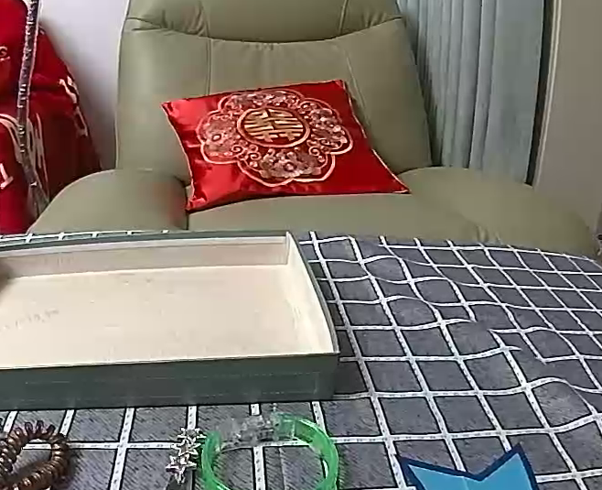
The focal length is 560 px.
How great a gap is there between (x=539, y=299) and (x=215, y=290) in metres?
0.31

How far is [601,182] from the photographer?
1.38 meters

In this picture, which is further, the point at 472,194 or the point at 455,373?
the point at 472,194

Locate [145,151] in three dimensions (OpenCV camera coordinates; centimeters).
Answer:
(-35.5, -22.8, 127.9)

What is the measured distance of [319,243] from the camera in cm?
59.5

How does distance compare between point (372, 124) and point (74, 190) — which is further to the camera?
point (372, 124)

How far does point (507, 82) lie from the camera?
4.096 feet

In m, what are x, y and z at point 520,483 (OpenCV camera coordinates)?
(0.133, 0.130, 0.291)

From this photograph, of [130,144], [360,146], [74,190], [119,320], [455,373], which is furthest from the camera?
[130,144]

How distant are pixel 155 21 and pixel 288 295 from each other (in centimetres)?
109.9

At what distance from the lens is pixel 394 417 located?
34.0cm

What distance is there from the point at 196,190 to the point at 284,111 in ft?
0.86

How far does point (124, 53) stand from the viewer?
1.34 metres

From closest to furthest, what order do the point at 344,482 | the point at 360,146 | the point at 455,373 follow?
the point at 344,482, the point at 455,373, the point at 360,146

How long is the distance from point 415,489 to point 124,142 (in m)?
1.20

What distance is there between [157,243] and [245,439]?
254mm

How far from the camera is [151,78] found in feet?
4.29

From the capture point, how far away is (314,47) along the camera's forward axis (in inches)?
54.78

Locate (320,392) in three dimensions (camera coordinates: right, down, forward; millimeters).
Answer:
(13, 92, 347)

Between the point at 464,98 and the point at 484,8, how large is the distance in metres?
0.25

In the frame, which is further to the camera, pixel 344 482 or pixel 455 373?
pixel 455 373

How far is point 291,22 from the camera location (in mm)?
1378

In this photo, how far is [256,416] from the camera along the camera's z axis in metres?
0.31
